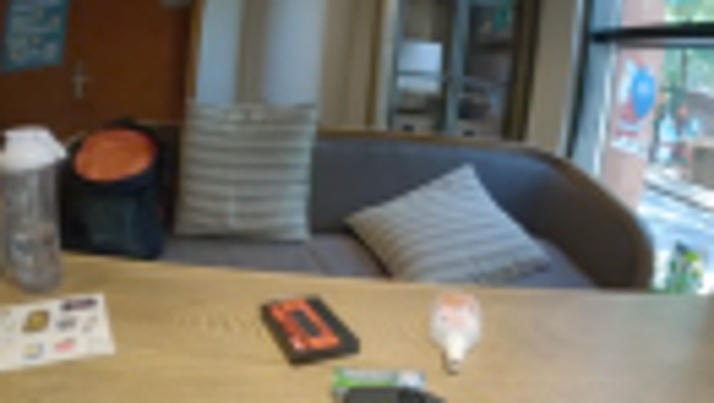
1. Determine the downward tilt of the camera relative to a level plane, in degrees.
15
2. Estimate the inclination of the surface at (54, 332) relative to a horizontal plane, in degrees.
1
